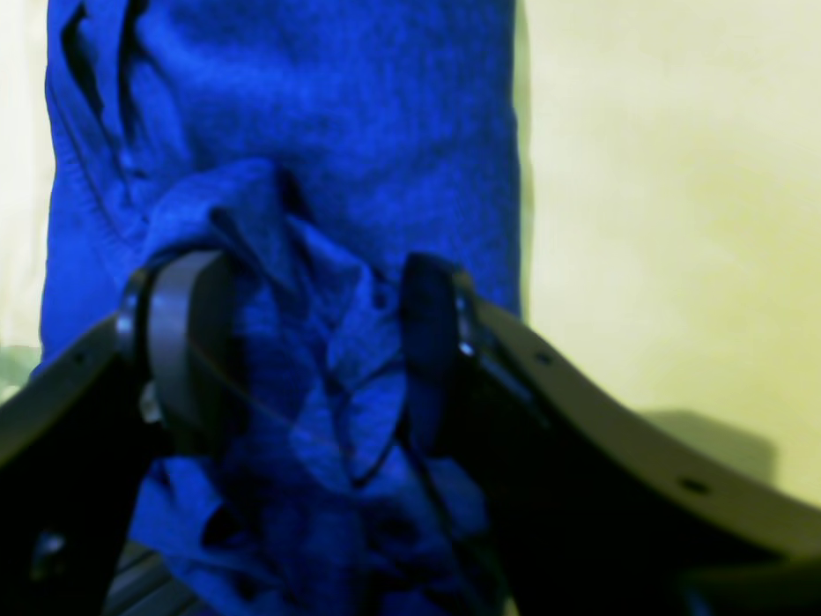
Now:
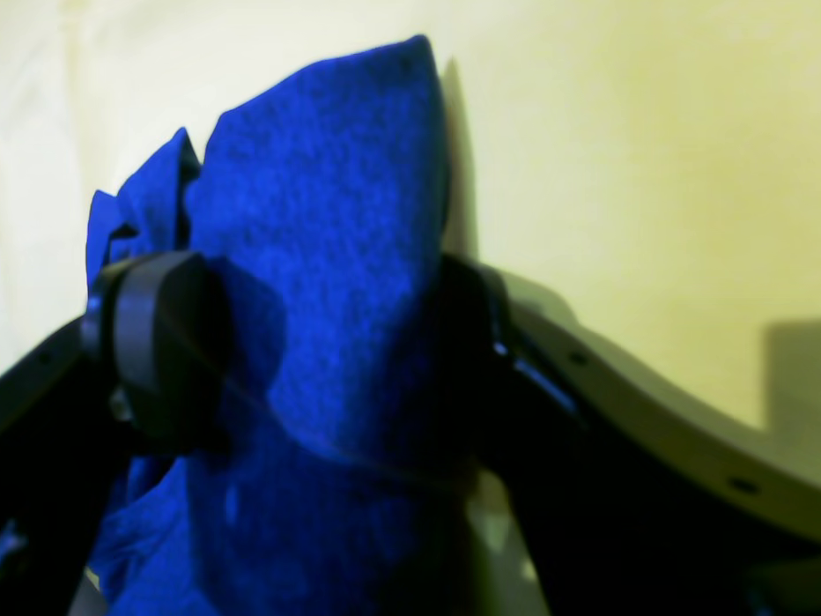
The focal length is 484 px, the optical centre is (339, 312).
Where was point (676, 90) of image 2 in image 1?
out of view
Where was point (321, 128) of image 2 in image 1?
out of view
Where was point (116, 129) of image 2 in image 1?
out of view
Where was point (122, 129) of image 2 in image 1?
out of view
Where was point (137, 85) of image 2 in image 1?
out of view
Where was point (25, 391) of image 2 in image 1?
on the gripper
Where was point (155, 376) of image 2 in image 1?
on the gripper
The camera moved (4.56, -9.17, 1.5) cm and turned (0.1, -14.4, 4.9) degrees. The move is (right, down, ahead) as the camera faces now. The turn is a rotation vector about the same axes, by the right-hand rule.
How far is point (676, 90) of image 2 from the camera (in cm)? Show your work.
Same point in image 1: out of view, so can't triangulate
Depth by eye ≈ 8.8 cm
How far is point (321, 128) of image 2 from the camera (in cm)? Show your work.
Same point in image 1: out of view, so can't triangulate
Depth by eye ≈ 9.6 cm
